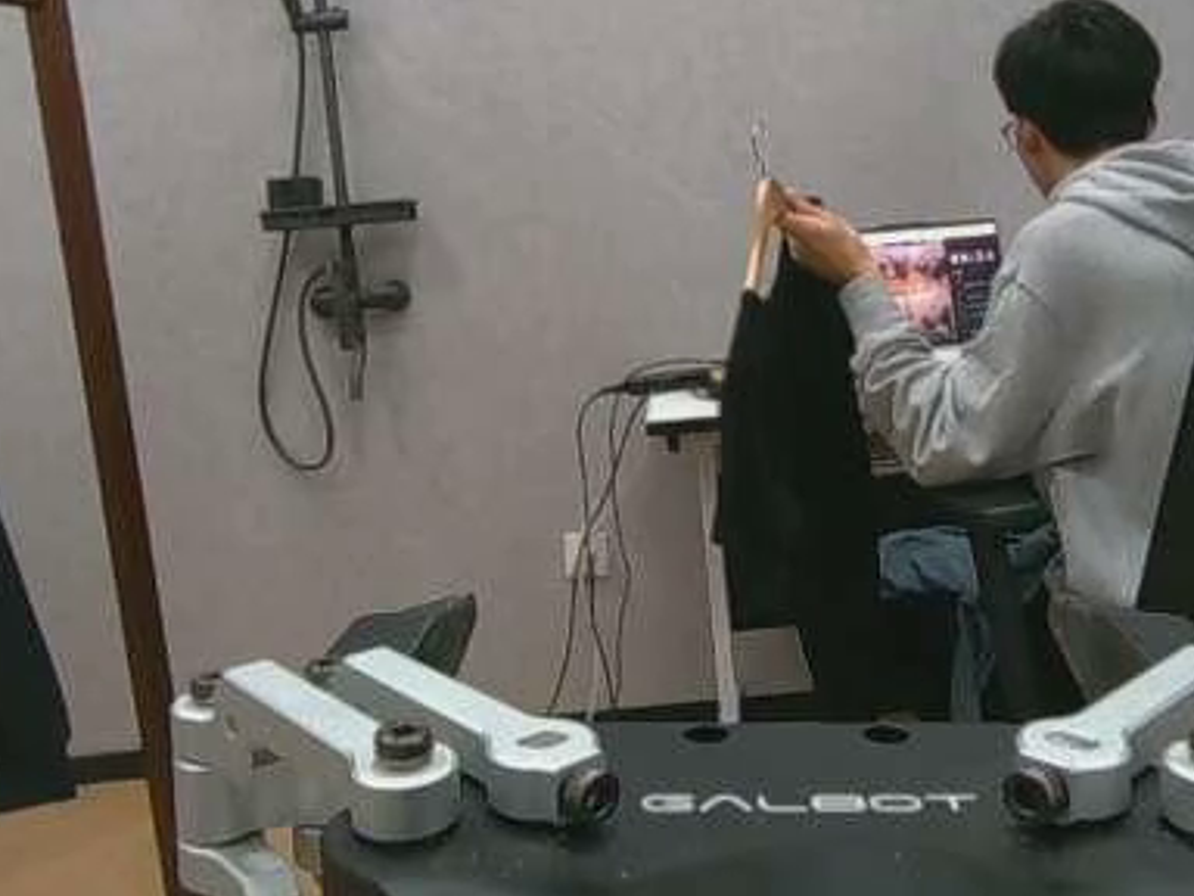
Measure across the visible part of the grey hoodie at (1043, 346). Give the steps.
Actual span ≈ 43.5 cm
Opposite edges: (971, 477), (1155, 145)
Span in the image = √((1155 - 971)² + (477 - 145)²) = 380 px
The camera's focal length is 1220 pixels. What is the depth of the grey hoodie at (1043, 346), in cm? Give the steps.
Distance from the camera = focal length · actual span / span in the image = 1220 · 43.5 / 380 = 139.7 cm
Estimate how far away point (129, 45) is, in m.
2.367
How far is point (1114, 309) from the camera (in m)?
1.330
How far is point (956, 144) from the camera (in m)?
2.404
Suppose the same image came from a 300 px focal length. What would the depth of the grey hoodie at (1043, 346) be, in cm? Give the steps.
Distance from the camera = focal length · actual span / span in the image = 300 · 43.5 / 380 = 34.3 cm
